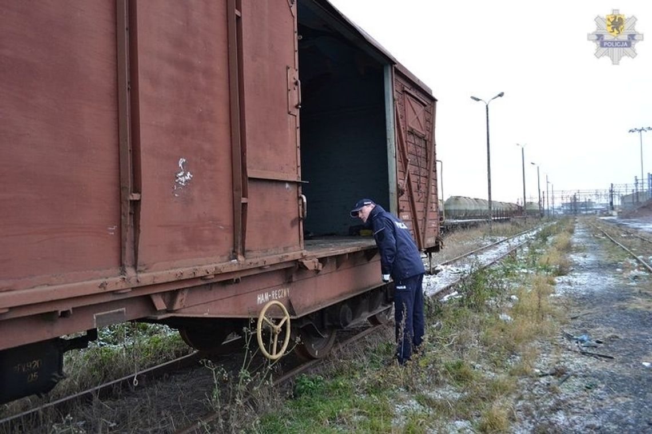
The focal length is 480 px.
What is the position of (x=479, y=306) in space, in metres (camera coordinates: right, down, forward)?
(2.59, 1.51, 8.09)

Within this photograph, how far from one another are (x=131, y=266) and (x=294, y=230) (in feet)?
5.94

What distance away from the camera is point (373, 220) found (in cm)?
546

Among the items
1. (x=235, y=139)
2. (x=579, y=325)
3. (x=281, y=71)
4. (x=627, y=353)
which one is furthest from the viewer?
(x=579, y=325)

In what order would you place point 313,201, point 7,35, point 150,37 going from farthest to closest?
point 313,201 → point 150,37 → point 7,35

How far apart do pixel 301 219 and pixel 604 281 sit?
9.90 metres

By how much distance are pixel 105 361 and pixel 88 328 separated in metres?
3.18

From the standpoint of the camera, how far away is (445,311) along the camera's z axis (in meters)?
7.84

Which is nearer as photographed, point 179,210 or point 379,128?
point 179,210

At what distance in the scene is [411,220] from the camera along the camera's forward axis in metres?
7.38

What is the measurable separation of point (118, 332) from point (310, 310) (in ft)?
9.63

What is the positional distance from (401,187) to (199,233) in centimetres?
409

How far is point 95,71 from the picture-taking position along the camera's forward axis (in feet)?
8.39

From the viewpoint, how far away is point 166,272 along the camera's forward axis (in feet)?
9.36

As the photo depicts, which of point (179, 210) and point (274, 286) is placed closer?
point (179, 210)

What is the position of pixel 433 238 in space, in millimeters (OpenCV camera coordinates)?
(1854, 371, 8305)

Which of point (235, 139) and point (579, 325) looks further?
point (579, 325)

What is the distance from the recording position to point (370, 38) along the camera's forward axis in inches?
229

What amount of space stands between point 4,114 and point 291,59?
276cm

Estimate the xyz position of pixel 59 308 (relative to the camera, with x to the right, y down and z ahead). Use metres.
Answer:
(-1.27, 0.44, 2.29)

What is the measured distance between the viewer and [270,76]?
4078 mm

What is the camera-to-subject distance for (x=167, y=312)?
119 inches

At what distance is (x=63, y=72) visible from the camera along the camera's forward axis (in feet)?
7.80
